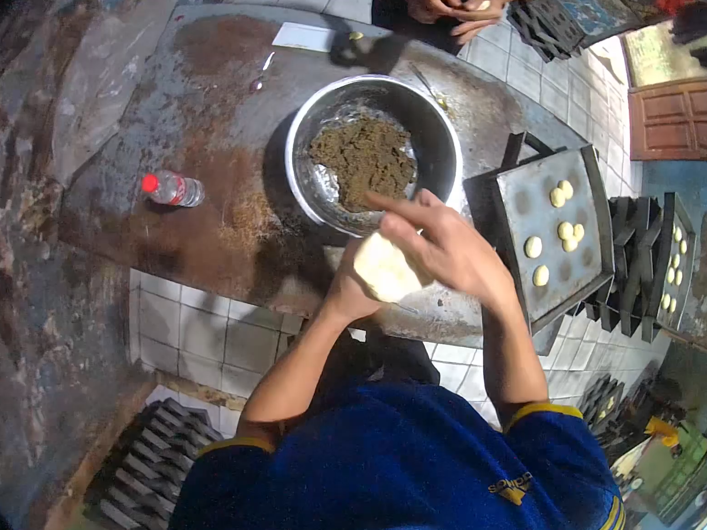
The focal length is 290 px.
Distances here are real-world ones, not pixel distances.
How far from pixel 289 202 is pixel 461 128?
483 mm

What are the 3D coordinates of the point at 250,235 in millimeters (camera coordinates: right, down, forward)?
(-239, -69, 633)

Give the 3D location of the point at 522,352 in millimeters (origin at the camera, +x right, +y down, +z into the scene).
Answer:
(202, 105, 286)

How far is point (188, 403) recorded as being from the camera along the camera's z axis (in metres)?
1.479

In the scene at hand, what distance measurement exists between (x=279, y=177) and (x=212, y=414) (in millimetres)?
1671

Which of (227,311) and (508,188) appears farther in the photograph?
(227,311)

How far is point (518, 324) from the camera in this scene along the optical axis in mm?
282

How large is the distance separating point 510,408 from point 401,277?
9.77 inches

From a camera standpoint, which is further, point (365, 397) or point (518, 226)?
point (518, 226)

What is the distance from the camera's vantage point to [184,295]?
4.397 feet

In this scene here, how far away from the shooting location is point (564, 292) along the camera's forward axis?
0.712 metres

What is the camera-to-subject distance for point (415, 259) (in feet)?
0.926

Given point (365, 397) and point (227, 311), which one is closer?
point (365, 397)

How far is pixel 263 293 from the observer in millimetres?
660

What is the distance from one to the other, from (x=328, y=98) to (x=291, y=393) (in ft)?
1.686

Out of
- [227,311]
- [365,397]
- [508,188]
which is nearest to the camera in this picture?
[365,397]

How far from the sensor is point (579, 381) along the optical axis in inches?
77.20

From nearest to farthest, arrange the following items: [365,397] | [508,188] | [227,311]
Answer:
[365,397] < [508,188] < [227,311]

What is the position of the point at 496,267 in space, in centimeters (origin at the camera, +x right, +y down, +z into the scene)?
(15.1, 0.3, 27.4)

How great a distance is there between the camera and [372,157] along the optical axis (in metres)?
0.591

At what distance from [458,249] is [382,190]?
0.376 meters

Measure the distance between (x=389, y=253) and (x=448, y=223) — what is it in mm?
69

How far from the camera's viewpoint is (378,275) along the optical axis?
29.9cm
